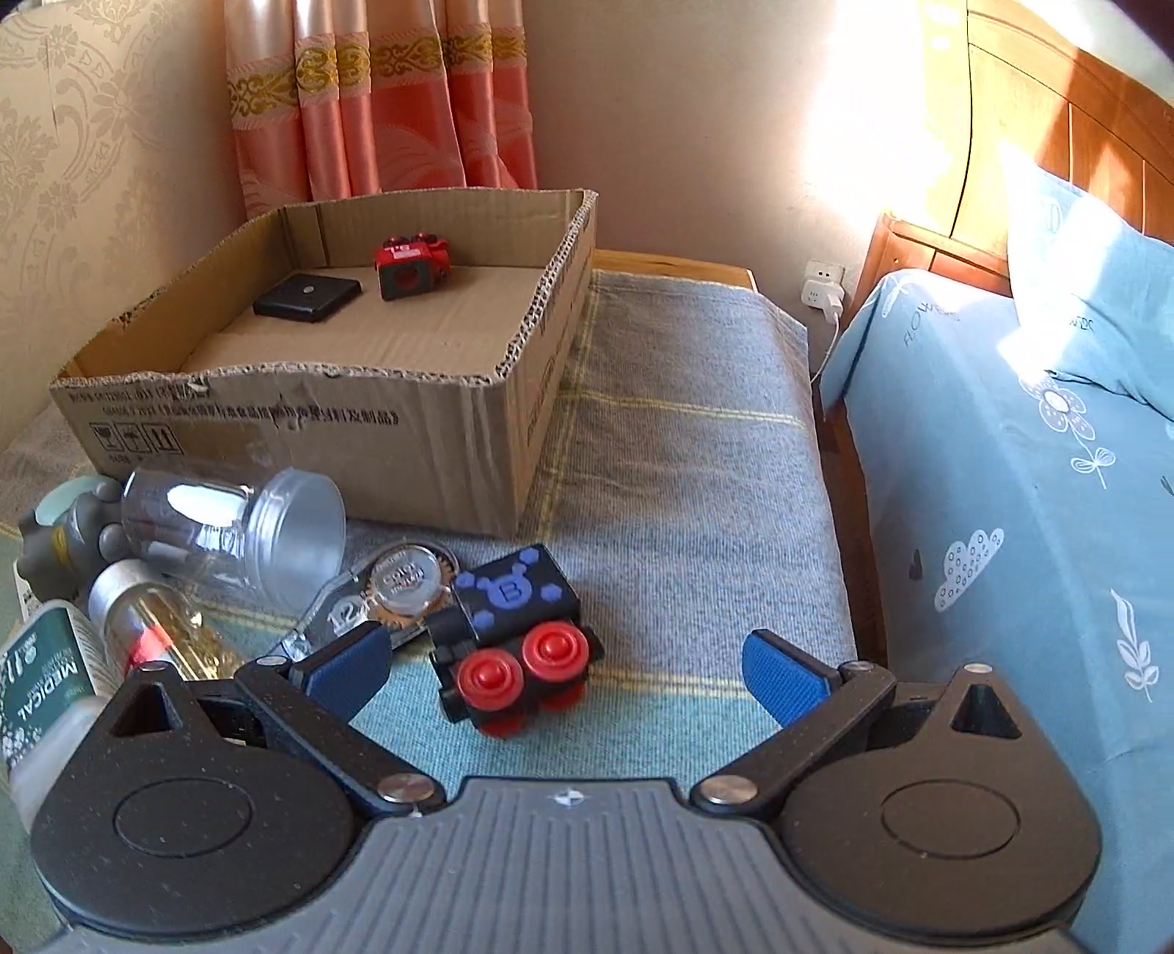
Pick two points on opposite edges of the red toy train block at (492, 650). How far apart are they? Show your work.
Physical size ≈ 4.9 cm
Edges: (437, 676), (580, 610)
Size in pixels = √((580 − 437)² + (676 − 610)²) = 157 px
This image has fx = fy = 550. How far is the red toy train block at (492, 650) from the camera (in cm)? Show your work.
Depth = focal length × physical size ÷ size in pixels = 550 × 4.9 ÷ 157 = 17.2 cm
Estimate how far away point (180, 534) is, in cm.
17.0
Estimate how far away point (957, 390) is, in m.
0.557
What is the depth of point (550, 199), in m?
0.334
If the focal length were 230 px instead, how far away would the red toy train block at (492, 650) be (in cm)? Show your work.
Depth = focal length × physical size ÷ size in pixels = 230 × 4.9 ÷ 157 = 7.2 cm
